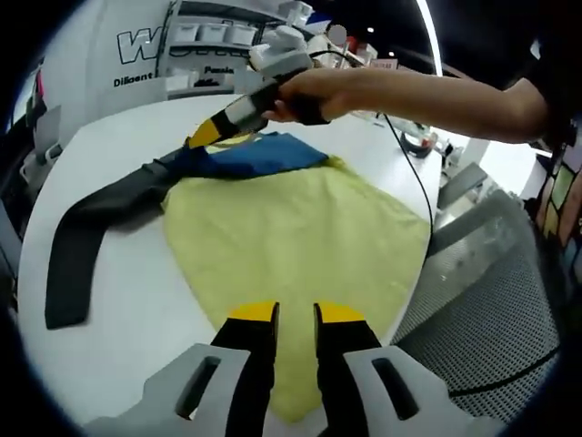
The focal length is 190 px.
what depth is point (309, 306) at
153 mm.
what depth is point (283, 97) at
184 mm.
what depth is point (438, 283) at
181 mm.
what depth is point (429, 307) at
155 mm.
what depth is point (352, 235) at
232 mm.
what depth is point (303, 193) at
277 mm.
